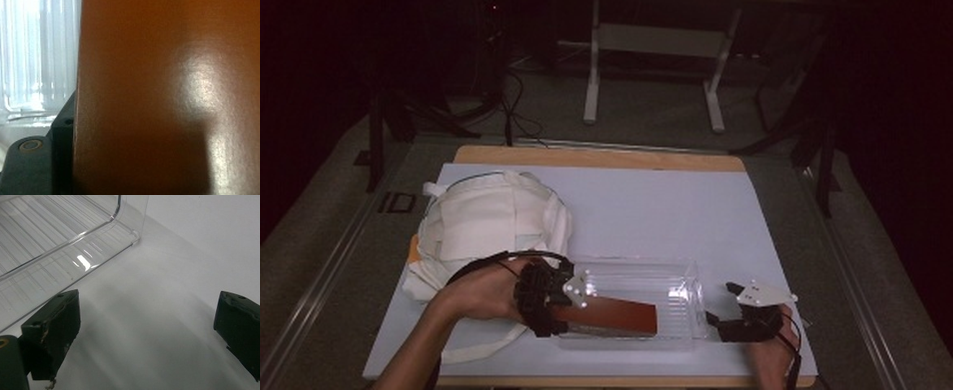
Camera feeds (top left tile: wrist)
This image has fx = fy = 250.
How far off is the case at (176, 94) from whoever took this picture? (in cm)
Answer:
Roughly 6.9 cm.
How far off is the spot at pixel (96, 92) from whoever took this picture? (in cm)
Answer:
Roughly 7.0 cm.
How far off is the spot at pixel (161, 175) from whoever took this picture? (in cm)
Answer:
Roughly 6.7 cm.
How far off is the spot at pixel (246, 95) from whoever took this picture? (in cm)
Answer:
Roughly 6.8 cm.
